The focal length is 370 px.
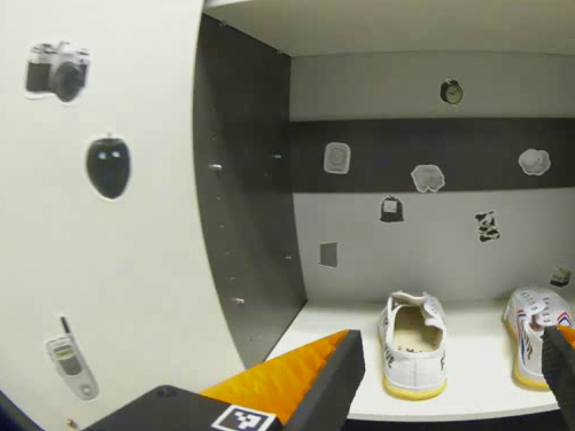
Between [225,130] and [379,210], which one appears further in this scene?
[379,210]

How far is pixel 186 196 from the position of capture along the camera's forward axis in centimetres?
29.6

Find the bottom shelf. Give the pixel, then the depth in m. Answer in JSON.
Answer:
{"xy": [458, 399], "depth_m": 0.323}

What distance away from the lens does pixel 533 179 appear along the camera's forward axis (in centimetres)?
43.6

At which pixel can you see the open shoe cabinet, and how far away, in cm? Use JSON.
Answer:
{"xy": [447, 9], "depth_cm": 26.8}

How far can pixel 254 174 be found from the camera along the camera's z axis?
0.454 metres

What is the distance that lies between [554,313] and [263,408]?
1.342ft

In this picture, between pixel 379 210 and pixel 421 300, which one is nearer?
pixel 421 300

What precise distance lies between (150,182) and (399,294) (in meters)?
0.317

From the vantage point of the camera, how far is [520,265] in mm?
483

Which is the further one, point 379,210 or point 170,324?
point 379,210

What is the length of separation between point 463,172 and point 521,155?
9.2cm

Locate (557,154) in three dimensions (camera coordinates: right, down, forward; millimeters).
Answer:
(378, -93, 410)

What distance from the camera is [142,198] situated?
247mm

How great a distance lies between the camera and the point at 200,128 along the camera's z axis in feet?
1.095

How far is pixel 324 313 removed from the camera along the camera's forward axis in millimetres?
579

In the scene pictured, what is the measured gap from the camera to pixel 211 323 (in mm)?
318

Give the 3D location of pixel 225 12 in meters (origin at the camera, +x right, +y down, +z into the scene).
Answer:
(-0.080, -0.208, 0.303)

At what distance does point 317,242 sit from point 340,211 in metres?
0.072
